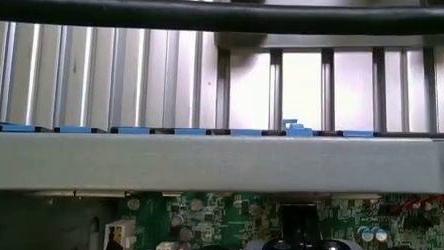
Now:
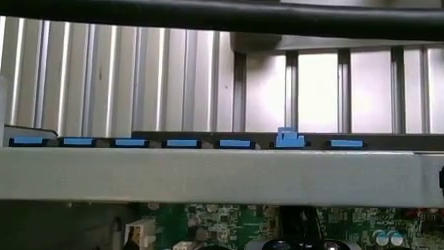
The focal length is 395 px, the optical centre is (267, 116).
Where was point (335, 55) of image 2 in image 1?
[319, 54]
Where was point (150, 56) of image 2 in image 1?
[129, 50]
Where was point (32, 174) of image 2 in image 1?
[33, 161]
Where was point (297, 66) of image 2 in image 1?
[281, 64]
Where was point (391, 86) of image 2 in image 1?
[373, 86]
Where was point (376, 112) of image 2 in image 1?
[359, 111]
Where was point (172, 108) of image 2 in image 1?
[152, 104]
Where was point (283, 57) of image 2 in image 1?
[267, 55]
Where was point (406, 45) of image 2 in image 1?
[387, 46]
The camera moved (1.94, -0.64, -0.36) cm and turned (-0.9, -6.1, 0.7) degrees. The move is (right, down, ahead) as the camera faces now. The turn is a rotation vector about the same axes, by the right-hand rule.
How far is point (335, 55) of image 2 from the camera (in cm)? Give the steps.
Same point in image 1: (319, 54)
Lens distortion: small
Without the rotation = (319, 54) rotated by (0.9, 6.1, -0.7) degrees = (362, 45)
Parallax in x = 362 − 335 = 27 px
Pixels from centre = 362 − 267 = 95 px
Depth = (focal length × move right − pixels from centre × move ahead) / parallax = (395 × 1.94 − 95 × (-0.36)) / 27 = (766.3 − (-34.2)) / 27 = 800.5 / 27 = 29.6 cm
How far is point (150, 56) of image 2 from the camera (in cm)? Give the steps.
Same point in image 1: (129, 50)
Lens distortion: small
Without the rotation = (129, 50) rotated by (0.9, 6.1, -0.7) degrees = (174, 47)
Parallax in x = 174 − 150 = 24 px
Pixels from centre = 174 − 267 = -93 px
Depth = (focal length × move right − pixels from centre × move ahead) / parallax = (395 × 1.94 − (-93) × (-0.36)) / 24 = (766.3 − 33.48) / 24 = 732.82 / 24 = 30.5 cm
